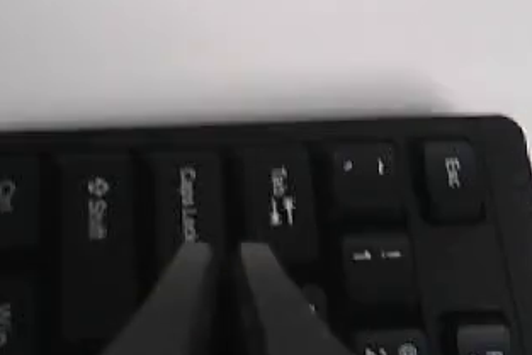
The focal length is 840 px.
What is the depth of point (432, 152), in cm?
18.1
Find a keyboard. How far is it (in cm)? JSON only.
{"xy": [22, 245], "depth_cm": 16.7}
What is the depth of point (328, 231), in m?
0.174
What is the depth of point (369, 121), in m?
0.187
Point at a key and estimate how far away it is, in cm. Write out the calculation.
Location: (99, 276)
Edge pixels: (99, 155), (99, 338)
Size in pixels = 338 − 155 = 183 px
Physical size ≈ 3.7 cm
Distance from the camera = focal length × physical size ÷ size in pixels = 840 × 3.7 ÷ 183 = 17.0 cm
